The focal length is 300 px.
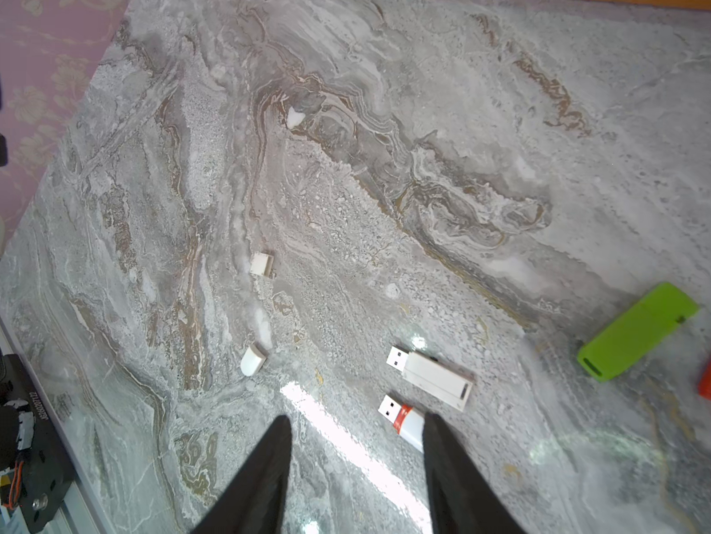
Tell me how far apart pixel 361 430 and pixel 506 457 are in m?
0.090

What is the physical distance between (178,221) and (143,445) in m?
0.202

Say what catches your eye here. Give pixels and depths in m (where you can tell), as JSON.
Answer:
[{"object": "orange band", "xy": [400, 420]}, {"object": "green drive", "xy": [638, 331], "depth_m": 0.156}]

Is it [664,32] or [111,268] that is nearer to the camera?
[664,32]

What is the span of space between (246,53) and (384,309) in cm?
29.2

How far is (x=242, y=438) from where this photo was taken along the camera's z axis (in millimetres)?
242

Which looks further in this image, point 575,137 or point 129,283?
point 129,283

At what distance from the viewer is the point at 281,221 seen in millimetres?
261

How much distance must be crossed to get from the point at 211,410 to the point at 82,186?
34.3 centimetres

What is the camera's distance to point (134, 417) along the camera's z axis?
0.290 m

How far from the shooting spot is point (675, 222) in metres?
0.164

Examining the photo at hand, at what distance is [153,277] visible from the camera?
1.019 ft

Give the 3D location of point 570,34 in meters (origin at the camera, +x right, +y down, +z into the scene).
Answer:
(0.144, -0.145, 0.198)

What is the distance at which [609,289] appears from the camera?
17.0 cm

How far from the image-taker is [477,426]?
0.183 metres

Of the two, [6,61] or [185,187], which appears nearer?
[185,187]

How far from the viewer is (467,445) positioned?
0.184 meters

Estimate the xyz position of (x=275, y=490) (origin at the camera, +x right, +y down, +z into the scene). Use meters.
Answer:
(-0.021, 0.054, 0.079)
